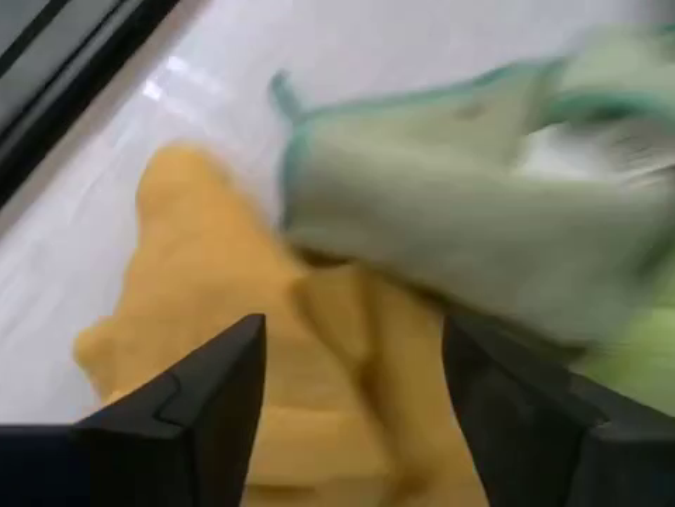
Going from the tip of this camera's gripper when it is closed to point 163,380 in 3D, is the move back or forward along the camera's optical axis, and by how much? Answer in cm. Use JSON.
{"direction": "back", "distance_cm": 4.1}

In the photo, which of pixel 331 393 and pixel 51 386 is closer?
pixel 331 393

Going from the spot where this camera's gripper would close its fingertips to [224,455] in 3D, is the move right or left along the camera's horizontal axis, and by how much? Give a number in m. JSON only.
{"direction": "left", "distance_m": 0.023}

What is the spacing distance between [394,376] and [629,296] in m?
0.079

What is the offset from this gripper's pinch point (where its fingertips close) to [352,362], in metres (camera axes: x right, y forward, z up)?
(-0.001, 0.031, -0.013)

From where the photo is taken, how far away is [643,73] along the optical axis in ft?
0.568

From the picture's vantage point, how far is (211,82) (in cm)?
24.0

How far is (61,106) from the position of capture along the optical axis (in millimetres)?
244

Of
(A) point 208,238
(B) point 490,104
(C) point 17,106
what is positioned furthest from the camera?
(C) point 17,106

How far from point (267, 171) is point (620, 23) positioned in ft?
0.585

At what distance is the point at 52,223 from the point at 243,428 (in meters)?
0.204

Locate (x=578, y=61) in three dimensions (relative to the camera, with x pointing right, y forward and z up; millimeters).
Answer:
(99, 191, 79)

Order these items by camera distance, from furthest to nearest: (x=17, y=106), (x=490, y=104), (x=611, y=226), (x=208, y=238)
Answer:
(x=17, y=106)
(x=490, y=104)
(x=208, y=238)
(x=611, y=226)

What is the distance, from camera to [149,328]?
153mm

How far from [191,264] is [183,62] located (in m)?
0.147

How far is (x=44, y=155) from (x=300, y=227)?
7.25 inches

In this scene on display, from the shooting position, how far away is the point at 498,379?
0.263 feet

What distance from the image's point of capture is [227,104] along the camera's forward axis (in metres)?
0.235

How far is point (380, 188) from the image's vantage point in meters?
0.132

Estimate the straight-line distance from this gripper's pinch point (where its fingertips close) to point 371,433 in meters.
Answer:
0.040

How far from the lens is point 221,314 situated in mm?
144

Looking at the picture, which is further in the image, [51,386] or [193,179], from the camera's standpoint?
[51,386]

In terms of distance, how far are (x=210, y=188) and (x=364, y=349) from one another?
8.4cm

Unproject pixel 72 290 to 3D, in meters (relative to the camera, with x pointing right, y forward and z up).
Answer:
(-0.131, 0.218, -0.018)

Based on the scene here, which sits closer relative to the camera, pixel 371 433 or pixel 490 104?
pixel 371 433

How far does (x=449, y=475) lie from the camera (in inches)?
5.55

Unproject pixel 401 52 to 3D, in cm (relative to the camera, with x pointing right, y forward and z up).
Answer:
(3.2, 22.9, 10.0)
